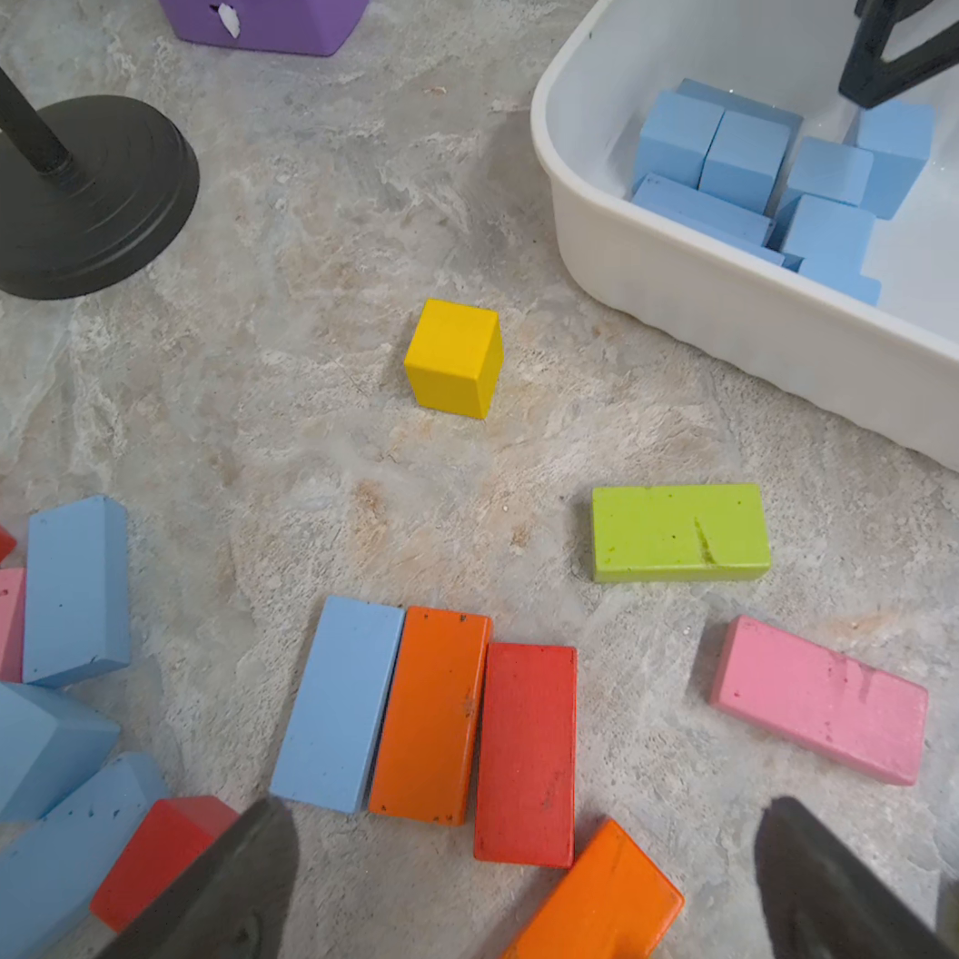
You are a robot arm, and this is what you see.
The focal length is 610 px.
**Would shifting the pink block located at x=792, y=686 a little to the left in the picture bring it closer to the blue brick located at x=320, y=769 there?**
yes

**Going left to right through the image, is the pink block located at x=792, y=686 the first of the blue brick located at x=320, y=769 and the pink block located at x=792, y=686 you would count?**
no

